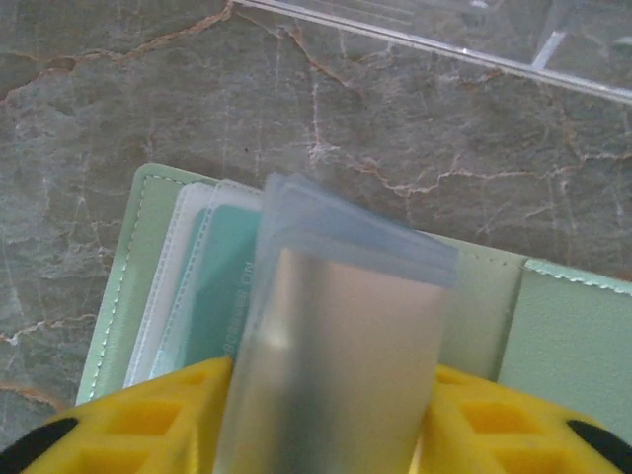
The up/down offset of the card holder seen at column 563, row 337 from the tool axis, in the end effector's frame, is 0.9 cm up.
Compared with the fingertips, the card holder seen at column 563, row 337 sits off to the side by 5.9 cm right.
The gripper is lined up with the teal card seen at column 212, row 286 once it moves 3.0 cm left and 1.3 cm up.
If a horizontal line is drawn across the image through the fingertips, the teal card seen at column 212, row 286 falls above it.
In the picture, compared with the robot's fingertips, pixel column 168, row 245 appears higher.
